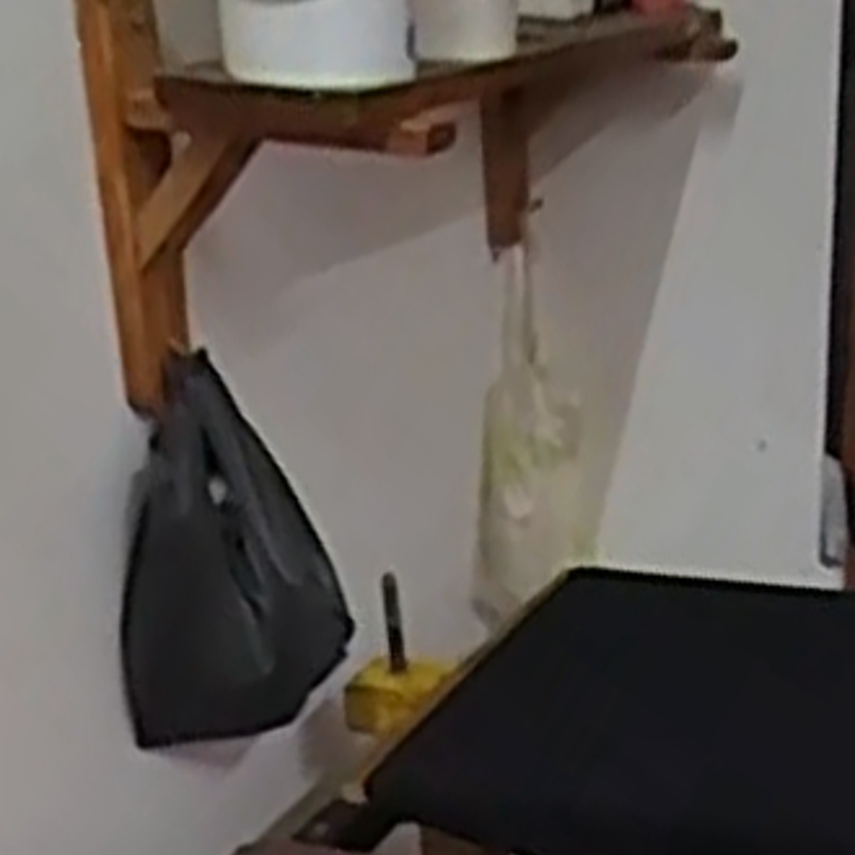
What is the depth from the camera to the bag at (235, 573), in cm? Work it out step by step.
Edges: (195, 348), (250, 738)
Actual size across the line of sight: about 25.7 cm
Size in the image = sqrt((250 - 195)^2 + (738 - 348)^2) = 394 px
Focal length: about 1850 px
Depth = focal length * actual size / size in the image = 1850 * 25.7 / 394 = 120.7 cm
